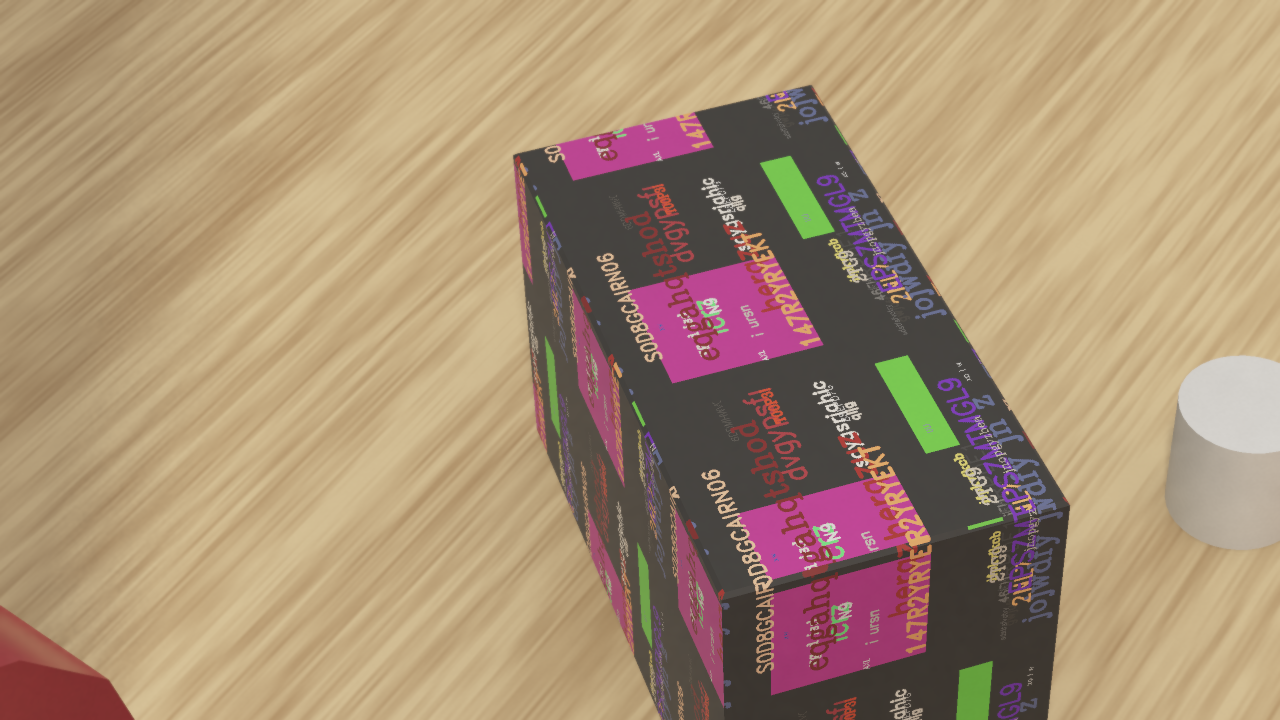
[request] please estimate depth for the spot at pixel column 764, row 198
[reply] 52.0 cm or so.
[request] Is the spot at pixel column 859, row 650 further away from the camera than the spot at pixel column 920, row 235?
[reply] Nope.
[request] Can you tell how far the cap at column 1227, row 454 is from the camera?
[reply] The depth is 53.7 cm.
[request] From where this photo was taken, how far away is the box at column 781, row 429?
[reply] Roughly 47.5 cm from the viewpoint.
[request] So how far is the cap at column 1227, row 454 from the box at column 781, row 429?
[reply] About 11.0 cm, straight-line.
